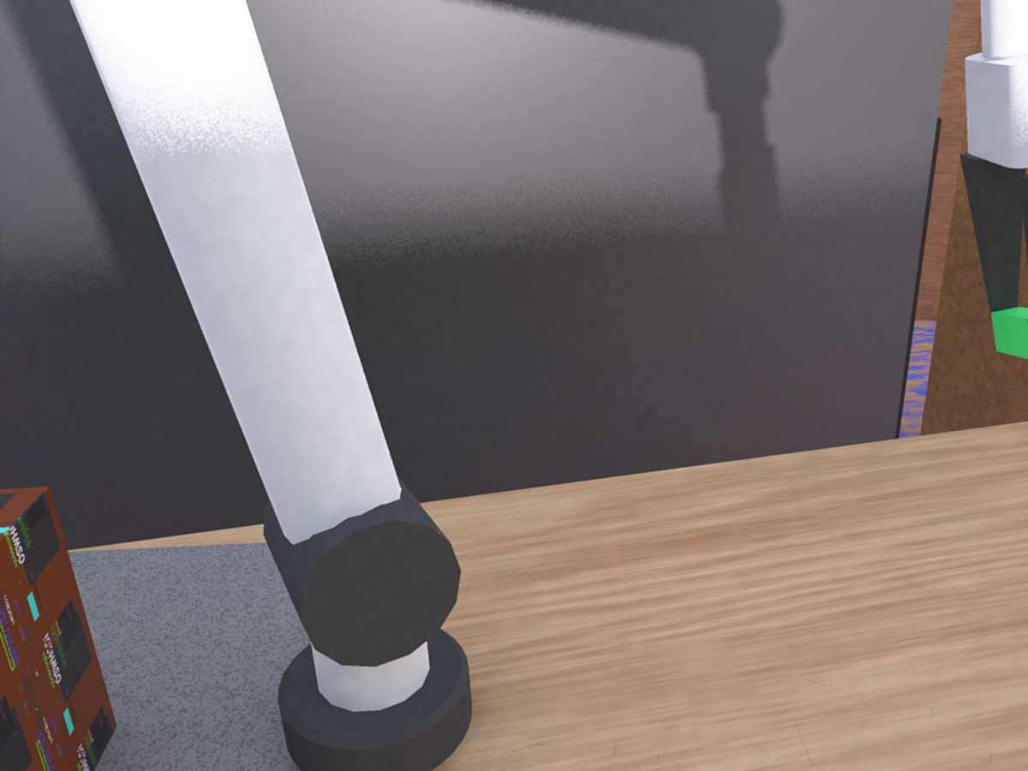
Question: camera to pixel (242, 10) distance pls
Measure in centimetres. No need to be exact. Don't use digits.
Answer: Thirty-three centimetres

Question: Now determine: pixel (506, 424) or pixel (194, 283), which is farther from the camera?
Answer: Pixel (506, 424)

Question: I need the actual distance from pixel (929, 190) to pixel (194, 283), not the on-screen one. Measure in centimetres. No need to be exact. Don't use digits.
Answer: Two hundred forty-three centimetres

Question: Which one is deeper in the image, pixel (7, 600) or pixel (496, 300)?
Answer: Pixel (496, 300)

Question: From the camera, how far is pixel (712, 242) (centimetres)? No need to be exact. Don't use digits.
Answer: One hundred five centimetres

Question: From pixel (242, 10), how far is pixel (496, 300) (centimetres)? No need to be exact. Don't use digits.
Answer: Seventy centimetres

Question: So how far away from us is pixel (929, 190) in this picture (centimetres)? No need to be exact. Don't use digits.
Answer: Two hundred forty centimetres

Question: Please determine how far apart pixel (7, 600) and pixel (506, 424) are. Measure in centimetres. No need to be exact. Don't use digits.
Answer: Seventy-three centimetres

